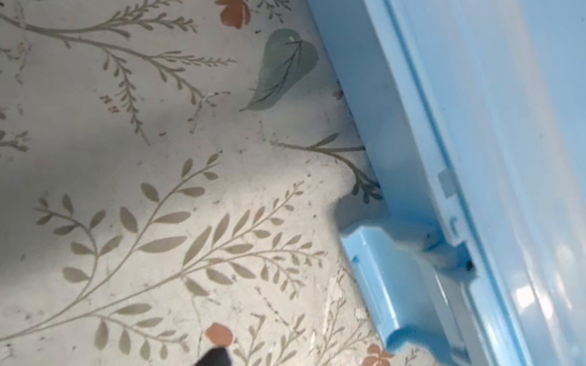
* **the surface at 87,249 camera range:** 17.2cm.
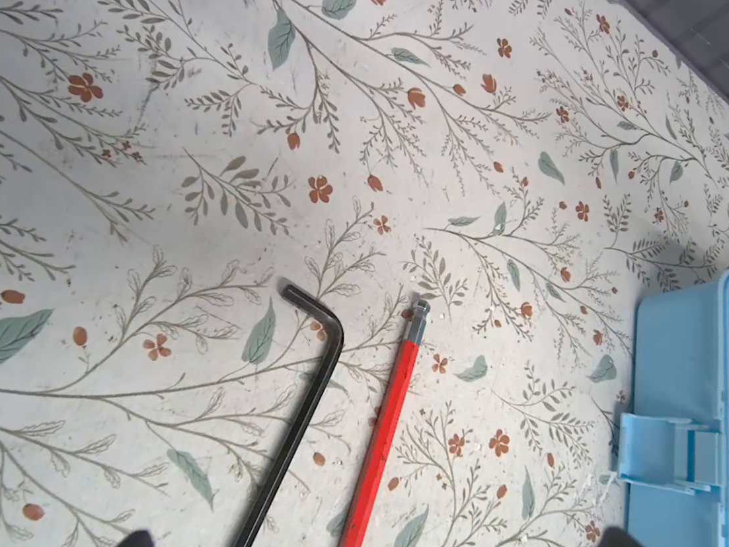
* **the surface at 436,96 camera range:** 33.5cm.
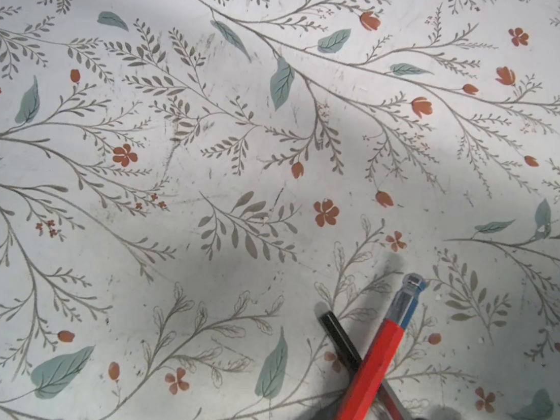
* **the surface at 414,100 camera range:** 26.1cm.
